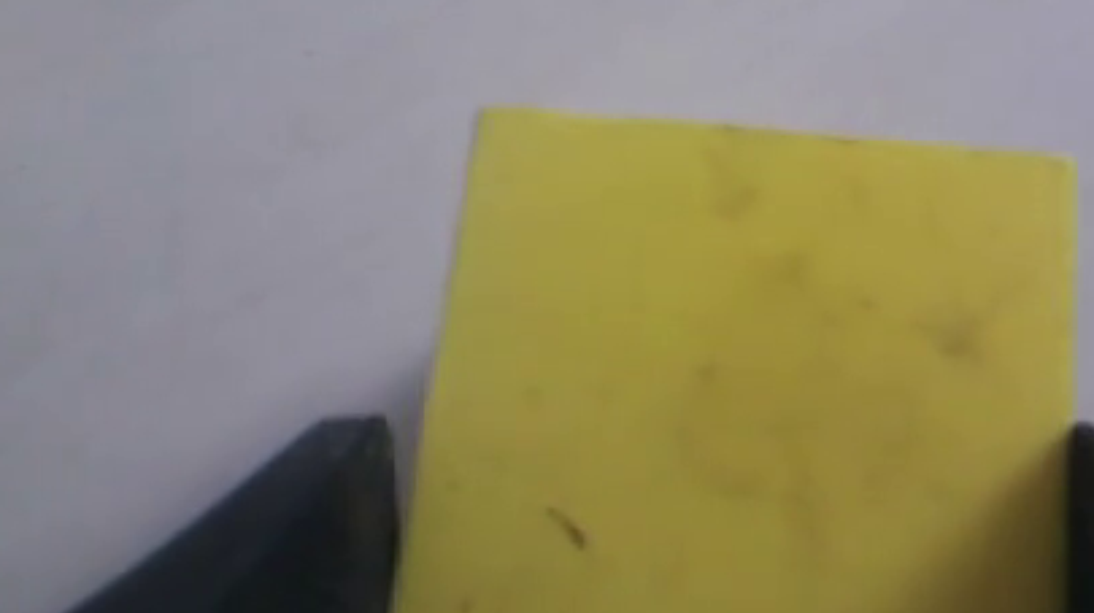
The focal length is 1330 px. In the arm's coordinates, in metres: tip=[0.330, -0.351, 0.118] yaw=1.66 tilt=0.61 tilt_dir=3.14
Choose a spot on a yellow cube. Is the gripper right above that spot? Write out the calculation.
Yellow cube: pixel (736, 549)
Going straight down, the gripper lands at: (746, 521)
Error right in the picture ~ -0.001 m
Error up in the picture ~ -0.002 m
Picture right, in the arm's axes = (cos(yaw), sin(yaw)) = (cos(1.66), sin(1.66)) = (-0.089, 0.996)
Picture up, in the arm's axes = (-sin(yaw), cos(yaw)) = (-0.996, -0.089)
Move = error right * picture right + error up * picture up = -0.001 * (-0.089, 0.996) + (-0.002) * (-0.996, -0.089) = (0.002, -0.001) m
New position = tip + move = (0.330, -0.351) + (0.002, -0.001) = (0.332, -0.352) m
Distance to move = sqrt(0.002**2 + (-0.001)**2) = 0.002 m
Lined up (within 0.02 m)? 0.002 < 0.02, so yes
